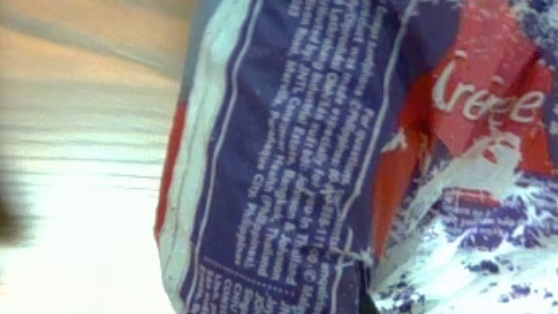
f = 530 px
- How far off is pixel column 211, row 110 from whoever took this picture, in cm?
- Roughly 6.4 cm.
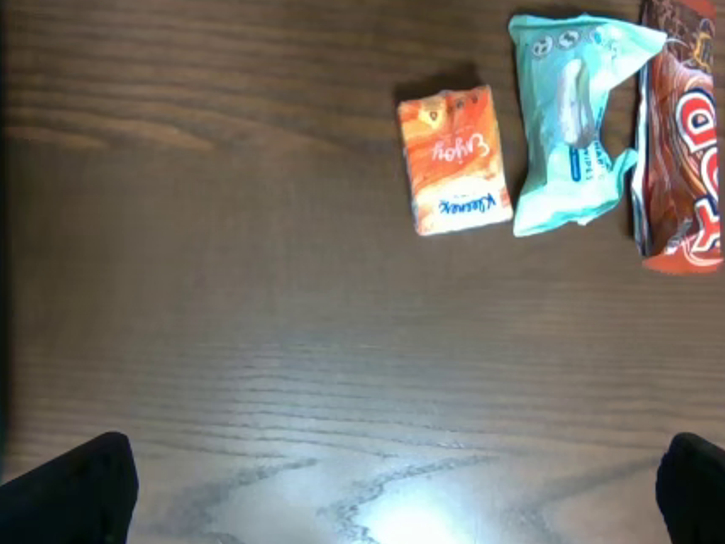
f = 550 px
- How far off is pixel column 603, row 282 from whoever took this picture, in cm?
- Roughly 32.3 cm.
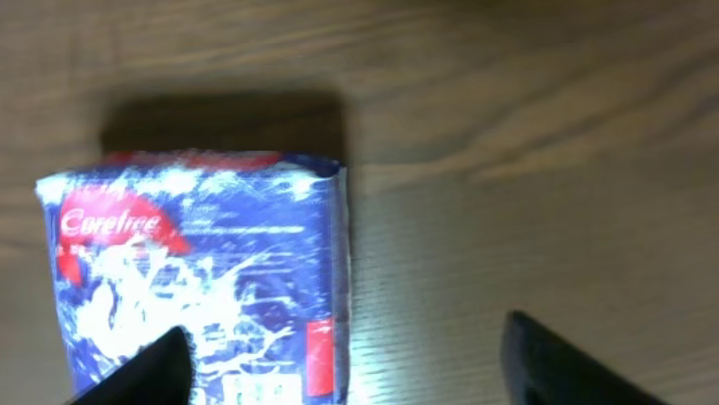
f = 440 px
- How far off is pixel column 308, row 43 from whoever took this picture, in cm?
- Roughly 21.4 cm.
